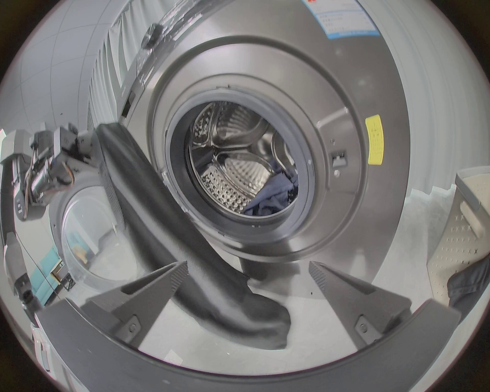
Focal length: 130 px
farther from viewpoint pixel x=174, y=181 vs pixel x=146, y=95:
Pixel x=174, y=181.
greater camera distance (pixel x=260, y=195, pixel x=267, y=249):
Pixel x=260, y=195.
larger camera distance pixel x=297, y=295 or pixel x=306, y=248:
Pixel x=297, y=295.
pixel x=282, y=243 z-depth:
0.263 meters.
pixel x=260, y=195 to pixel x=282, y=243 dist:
0.182 meters.
